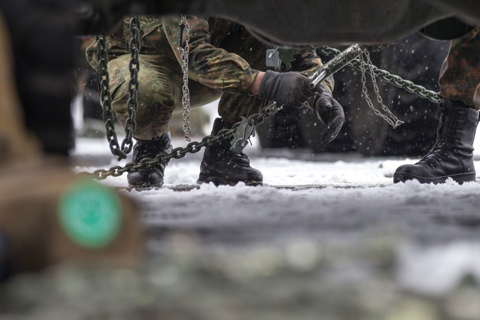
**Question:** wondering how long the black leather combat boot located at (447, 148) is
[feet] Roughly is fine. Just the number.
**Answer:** 1

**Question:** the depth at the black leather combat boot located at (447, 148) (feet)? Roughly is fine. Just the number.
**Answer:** 11

